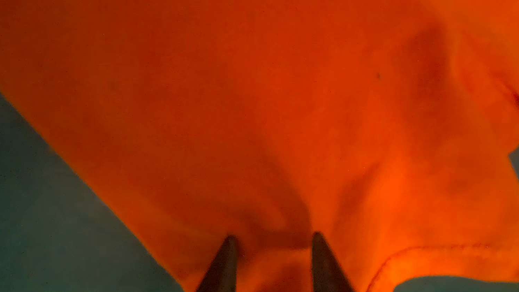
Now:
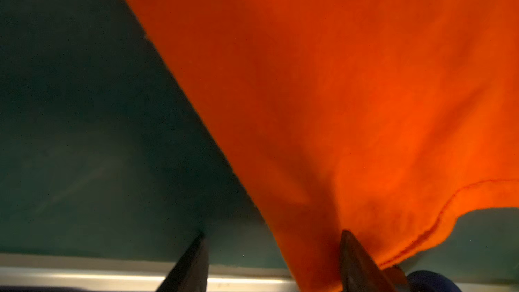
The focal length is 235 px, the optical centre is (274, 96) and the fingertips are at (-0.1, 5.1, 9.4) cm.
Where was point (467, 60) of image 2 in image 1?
[356, 139]
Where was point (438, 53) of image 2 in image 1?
[326, 135]
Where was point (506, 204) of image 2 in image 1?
[439, 272]
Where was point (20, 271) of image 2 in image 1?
out of view
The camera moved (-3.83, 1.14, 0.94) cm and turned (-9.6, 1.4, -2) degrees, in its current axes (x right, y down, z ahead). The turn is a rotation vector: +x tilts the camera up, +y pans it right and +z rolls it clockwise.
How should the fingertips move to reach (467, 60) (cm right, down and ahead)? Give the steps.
Match in image 1: (356, 139)
Lens distortion: small
Without the rotation = (356, 139) rotated by (9.6, -1.4, 2) degrees = (347, 102)
Shift in x = 347 - 467 = -120 px
Pixels from centre = 347 - 274 = 73 px
Depth = (focal length · move right - pixels from centre · move ahead) / shift = (235 · (-3.83) - 73 · 0.94) / (-120) = (-900.05 - 68.62) / (-120) = -968.67 / (-120) = 8.1 cm
Right of the camera = (x - centre x) · depth / focal length = (467 - 274) · 8.1 / 235 = 6.7 cm
Down from the camera = (y - centre y) · depth / focal length = (60 - 96) · 8.1 / 235 = -1.2 cm
From the fingertips = (right, down, depth) - fingertips = (6.7, -1.2, 8.1) - (-0.1, 5.1, 9.4) = (6.8, -6.3, -1.3) cm
Would the fingertips close on that exact spot? no
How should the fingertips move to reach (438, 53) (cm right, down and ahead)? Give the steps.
Match in image 1: (326, 135)
Lens distortion: small
Without the rotation = (326, 135) rotated by (9.6, -1.4, 2) degrees = (319, 97)
Shift in x = 319 - 438 = -119 px
Pixels from centre = 319 - 274 = 45 px
Depth = (focal length · move right - pixels from centre · move ahead) / shift = (235 · (-3.83) - 45 · 0.94) / (-119) = (-900.05 - 42.3) / (-119) = -942.35 / (-119) = 7.9 cm
Right of the camera = (x - centre x) · depth / focal length = (438 - 274) · 7.9 / 235 = 5.5 cm
Down from the camera = (y - centre y) · depth / focal length = (53 - 96) · 7.9 / 235 = -1.4 cm
From the fingertips = (right, down, depth) - fingertips = (5.5, -1.4, 7.9) - (-0.1, 5.1, 9.4) = (5.6, -6.5, -1.5) cm
Would the fingertips close on that exact spot? no
